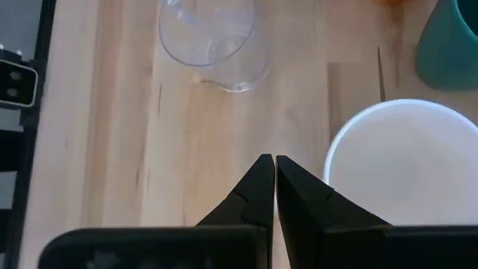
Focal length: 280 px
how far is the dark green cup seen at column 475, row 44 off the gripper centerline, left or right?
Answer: 0.103m to the right
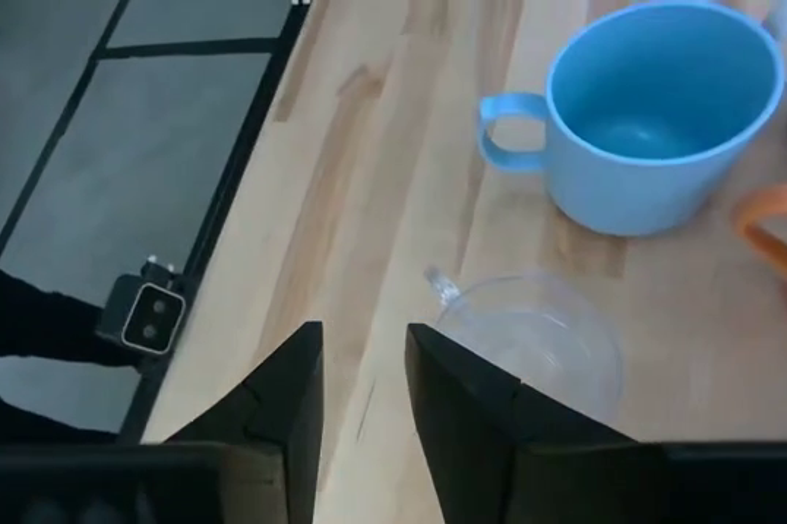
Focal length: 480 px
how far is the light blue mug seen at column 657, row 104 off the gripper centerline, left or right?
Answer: 0.164m to the right
